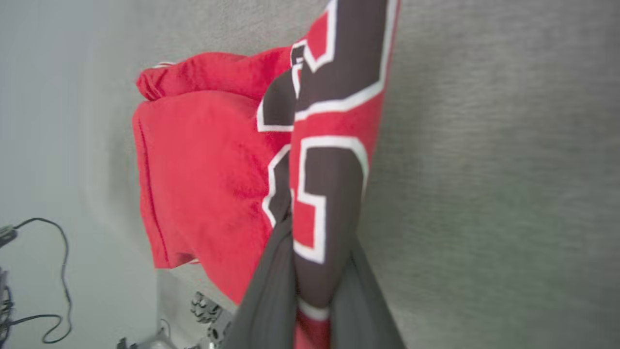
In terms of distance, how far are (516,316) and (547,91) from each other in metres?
0.095

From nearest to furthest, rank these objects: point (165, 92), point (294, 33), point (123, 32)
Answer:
1. point (294, 33)
2. point (165, 92)
3. point (123, 32)

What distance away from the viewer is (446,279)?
0.367 ft

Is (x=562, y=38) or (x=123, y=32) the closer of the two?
(x=562, y=38)

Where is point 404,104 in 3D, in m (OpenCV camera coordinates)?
(0.047, -0.033, 0.115)

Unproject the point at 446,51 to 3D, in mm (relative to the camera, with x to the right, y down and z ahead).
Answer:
(62, -54, 105)

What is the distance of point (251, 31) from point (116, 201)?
34.3 cm

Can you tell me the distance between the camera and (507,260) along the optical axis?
0.321 feet

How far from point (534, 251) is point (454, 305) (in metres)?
0.043

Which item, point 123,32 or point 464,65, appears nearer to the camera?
point 464,65

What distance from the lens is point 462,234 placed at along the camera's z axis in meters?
0.107

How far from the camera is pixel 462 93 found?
10.2 cm

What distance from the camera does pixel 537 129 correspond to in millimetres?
89

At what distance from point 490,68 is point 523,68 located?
1.1 cm

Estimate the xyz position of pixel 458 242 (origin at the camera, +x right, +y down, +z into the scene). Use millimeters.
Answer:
(69, 33, 108)

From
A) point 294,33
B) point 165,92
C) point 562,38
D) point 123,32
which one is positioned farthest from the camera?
point 123,32

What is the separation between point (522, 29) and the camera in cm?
9.0

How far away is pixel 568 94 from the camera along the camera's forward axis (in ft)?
0.273

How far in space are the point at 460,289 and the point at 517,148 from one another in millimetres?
68

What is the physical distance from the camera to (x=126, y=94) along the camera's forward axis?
0.309m

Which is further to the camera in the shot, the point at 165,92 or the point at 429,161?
the point at 165,92

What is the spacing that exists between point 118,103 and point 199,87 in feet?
0.803

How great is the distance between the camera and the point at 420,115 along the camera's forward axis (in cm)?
11.2
